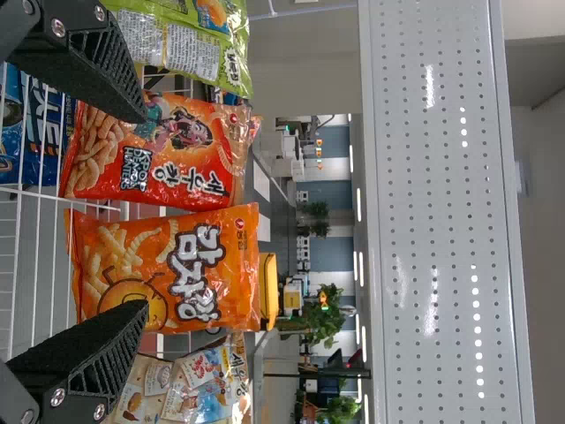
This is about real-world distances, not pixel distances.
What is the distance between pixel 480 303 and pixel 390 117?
26.4cm

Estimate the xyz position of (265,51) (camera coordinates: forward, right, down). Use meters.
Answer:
(1.745, -0.106, -0.799)

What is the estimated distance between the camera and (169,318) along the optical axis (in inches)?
16.13

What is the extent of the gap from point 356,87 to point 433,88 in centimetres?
169.0

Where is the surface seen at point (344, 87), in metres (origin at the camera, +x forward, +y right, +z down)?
(2.053, 0.344, -0.723)

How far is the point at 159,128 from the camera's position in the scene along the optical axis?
431 mm

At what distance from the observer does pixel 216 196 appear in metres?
0.46

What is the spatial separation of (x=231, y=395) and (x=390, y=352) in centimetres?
20.2

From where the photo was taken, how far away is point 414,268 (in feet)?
1.46

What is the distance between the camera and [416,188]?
0.45m

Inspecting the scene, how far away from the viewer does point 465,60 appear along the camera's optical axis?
0.46 m

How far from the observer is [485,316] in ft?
1.40

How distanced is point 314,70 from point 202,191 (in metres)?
1.60

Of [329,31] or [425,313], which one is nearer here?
[425,313]

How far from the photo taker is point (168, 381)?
38.0 centimetres

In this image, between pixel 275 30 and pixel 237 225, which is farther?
pixel 275 30

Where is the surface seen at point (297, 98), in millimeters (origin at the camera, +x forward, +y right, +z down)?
(2173, 66, -698)

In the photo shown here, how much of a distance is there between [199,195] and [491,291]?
38.6cm

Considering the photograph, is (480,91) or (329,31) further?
(329,31)

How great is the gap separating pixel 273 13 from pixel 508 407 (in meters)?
1.71

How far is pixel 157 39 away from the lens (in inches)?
17.07
